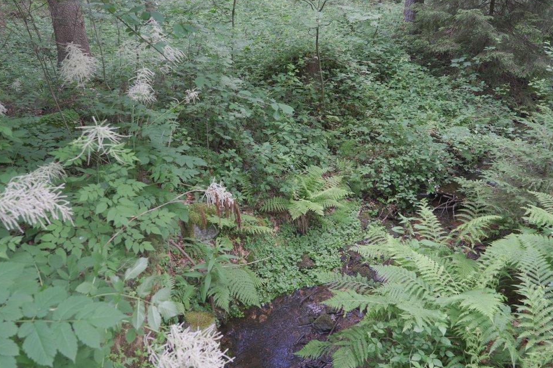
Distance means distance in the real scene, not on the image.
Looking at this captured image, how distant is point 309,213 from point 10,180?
3888mm

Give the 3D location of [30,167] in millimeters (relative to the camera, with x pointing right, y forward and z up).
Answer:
(-2141, 3158, 144)

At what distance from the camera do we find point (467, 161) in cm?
634

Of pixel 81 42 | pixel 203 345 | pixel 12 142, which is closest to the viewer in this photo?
pixel 203 345

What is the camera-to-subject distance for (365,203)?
6.09 meters

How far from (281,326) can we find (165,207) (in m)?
2.16

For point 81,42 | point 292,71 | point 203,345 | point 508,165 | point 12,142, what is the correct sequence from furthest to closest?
point 292,71 → point 81,42 → point 508,165 → point 12,142 → point 203,345

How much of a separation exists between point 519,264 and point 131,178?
395 centimetres

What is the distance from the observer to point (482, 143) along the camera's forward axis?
612cm

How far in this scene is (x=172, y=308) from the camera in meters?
2.04

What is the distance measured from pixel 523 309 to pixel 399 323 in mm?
1105

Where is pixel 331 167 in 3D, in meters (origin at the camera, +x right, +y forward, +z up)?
(1.01, 6.27, 0.30)

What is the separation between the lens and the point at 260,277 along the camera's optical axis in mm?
4715

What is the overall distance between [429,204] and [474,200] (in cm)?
83

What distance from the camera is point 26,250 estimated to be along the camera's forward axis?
241 centimetres

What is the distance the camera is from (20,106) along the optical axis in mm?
4571

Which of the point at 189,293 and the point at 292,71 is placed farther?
the point at 292,71

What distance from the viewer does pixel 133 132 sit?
3813 millimetres

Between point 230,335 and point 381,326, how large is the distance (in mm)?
1880

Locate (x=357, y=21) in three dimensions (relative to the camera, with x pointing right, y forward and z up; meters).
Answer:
(2.28, 9.58, 4.58)

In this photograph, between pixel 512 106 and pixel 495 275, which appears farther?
pixel 512 106

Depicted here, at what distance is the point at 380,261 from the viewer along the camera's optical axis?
467cm

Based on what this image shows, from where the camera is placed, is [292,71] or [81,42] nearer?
[81,42]
